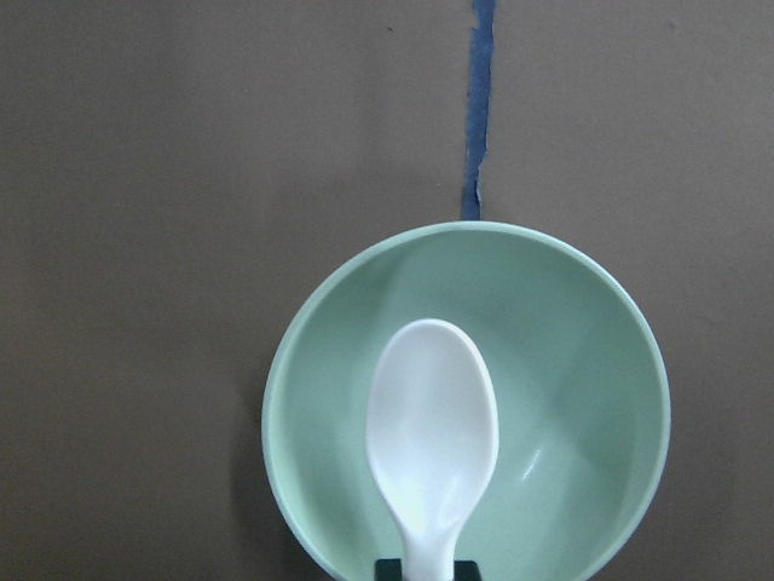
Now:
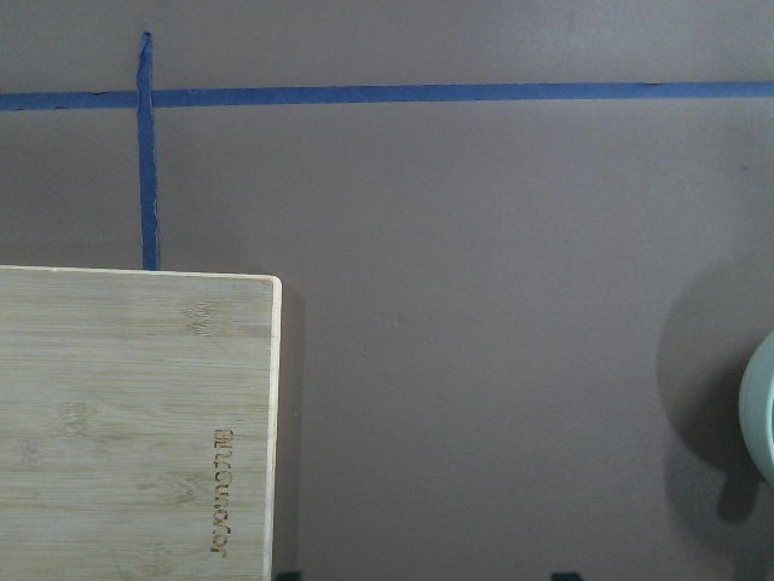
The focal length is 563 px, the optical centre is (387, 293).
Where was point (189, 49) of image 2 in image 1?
out of view
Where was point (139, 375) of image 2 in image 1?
out of view
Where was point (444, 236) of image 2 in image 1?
out of view
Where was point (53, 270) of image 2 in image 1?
out of view
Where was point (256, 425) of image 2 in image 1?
out of view
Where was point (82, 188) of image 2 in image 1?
out of view
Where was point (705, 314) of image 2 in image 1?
[305, 249]
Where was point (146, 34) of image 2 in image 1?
out of view
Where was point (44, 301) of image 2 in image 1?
out of view
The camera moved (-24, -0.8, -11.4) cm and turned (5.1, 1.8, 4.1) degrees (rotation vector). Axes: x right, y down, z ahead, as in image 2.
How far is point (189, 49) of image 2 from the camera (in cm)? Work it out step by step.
Same point in image 1: out of view, so can't triangulate
Depth by eye ≈ 32.9 cm
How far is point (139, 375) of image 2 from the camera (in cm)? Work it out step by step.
Same point in image 1: out of view, so can't triangulate
Depth by eye ≈ 31.1 cm
